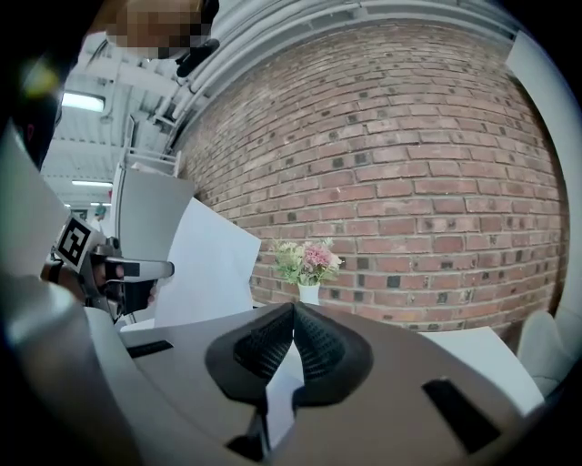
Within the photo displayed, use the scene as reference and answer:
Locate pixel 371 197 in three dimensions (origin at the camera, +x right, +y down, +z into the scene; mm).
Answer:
(256, -123, 412)

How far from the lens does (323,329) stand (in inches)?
2.77

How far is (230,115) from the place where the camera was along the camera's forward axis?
2.635 ft

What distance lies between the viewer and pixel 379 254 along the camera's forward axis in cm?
40.5

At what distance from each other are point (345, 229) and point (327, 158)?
0.28 m

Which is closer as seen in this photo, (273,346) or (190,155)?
(273,346)

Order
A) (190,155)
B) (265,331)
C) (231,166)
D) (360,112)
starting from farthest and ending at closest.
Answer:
1. (190,155)
2. (231,166)
3. (360,112)
4. (265,331)

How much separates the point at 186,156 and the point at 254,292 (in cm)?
165.3

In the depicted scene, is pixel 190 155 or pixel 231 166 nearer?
pixel 231 166

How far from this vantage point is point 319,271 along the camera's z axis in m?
0.34

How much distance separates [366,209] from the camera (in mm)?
423

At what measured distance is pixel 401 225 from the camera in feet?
1.21

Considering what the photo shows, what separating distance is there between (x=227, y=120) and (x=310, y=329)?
1.29 meters

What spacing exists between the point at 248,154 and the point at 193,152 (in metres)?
0.99

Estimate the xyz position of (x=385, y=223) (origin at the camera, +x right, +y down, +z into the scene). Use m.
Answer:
(0.292, -0.035, 0.395)

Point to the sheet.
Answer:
[205, 265]

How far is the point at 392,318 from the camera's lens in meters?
0.38

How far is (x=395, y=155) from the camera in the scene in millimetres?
363

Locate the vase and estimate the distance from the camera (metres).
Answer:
[309,294], 0.343 metres
